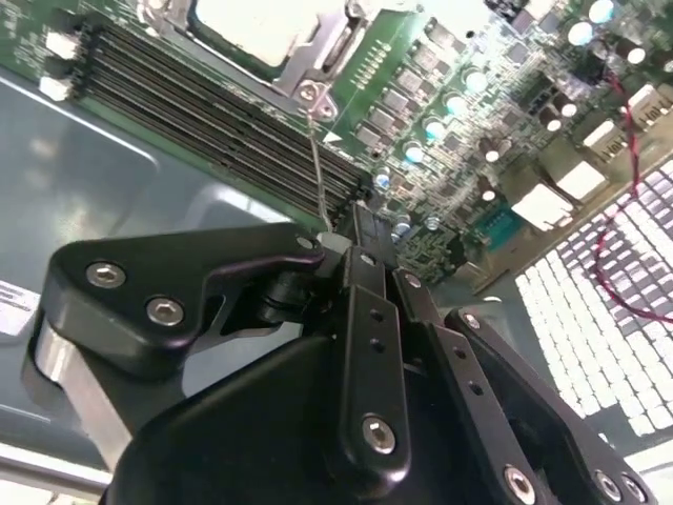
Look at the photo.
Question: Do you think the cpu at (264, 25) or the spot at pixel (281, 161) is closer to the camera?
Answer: cpu at (264, 25)

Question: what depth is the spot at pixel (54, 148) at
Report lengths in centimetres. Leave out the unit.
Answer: 17.8

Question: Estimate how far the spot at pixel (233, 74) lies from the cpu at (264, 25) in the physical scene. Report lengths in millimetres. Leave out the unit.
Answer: 27

